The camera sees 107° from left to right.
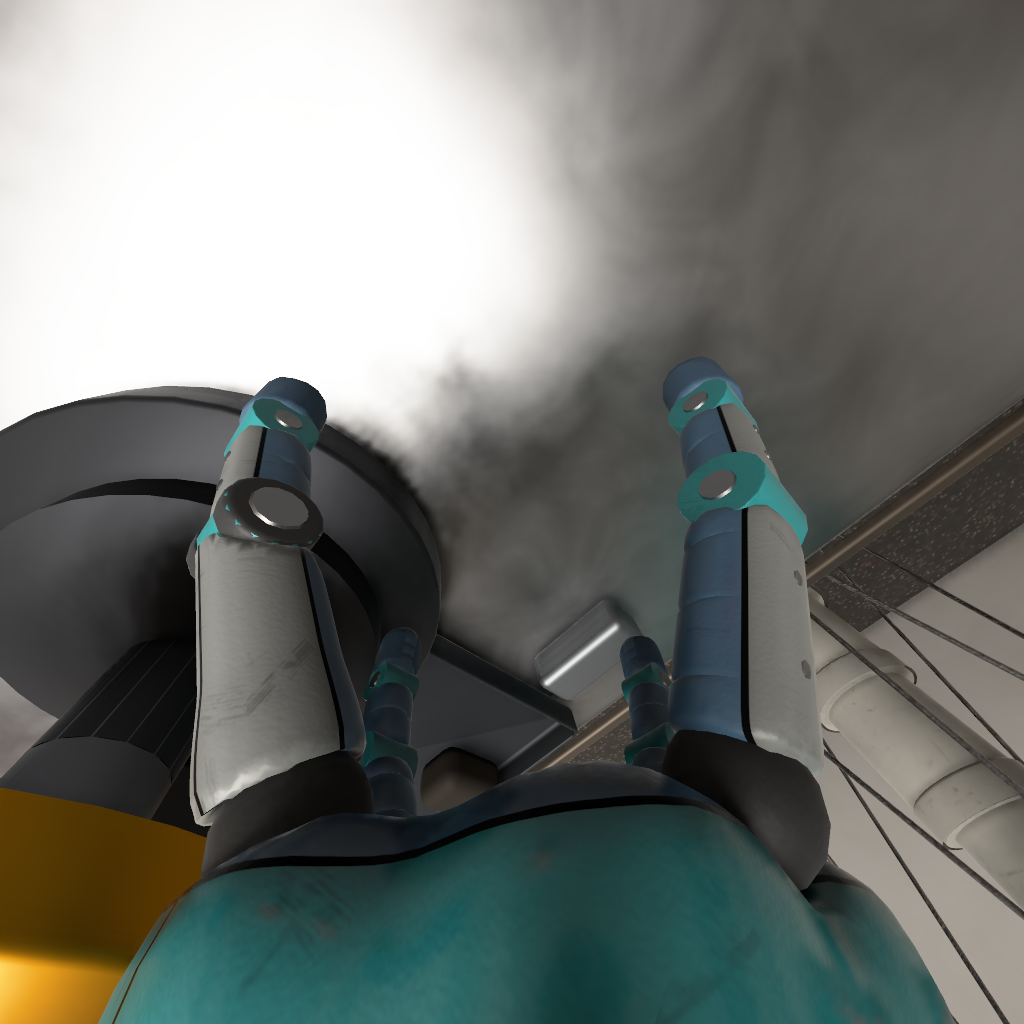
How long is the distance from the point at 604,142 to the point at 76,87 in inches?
6.28

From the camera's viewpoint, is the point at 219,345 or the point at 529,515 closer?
the point at 219,345

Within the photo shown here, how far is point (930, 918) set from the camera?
109.5cm

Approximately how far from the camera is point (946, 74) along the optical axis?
0.135m

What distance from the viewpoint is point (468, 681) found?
23.6 cm

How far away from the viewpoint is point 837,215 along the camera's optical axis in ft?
0.493

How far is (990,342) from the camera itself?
0.185m

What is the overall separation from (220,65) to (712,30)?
153 mm

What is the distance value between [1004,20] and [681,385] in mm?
197

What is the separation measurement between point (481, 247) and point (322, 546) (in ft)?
0.416

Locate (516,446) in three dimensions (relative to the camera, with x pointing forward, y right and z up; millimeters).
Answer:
(175, 2, 31)

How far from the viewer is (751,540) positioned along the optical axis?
52mm

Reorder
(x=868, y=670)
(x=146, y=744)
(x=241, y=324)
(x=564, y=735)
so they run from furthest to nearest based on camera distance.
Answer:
(x=868, y=670), (x=564, y=735), (x=241, y=324), (x=146, y=744)

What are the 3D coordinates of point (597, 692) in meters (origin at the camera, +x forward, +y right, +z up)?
(0.265, 0.061, -0.128)

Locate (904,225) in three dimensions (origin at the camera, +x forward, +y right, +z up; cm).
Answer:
(15.6, 16.4, 11.9)

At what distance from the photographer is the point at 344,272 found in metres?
0.136

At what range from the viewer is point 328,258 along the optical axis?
0.134 m

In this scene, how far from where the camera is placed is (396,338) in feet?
0.485

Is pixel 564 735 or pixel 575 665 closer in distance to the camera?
pixel 575 665

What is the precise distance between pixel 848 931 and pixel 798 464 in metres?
0.218

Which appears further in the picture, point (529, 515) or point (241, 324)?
point (529, 515)

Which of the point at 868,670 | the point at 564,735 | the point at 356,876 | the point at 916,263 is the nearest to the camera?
the point at 356,876

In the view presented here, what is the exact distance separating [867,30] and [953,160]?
0.206ft
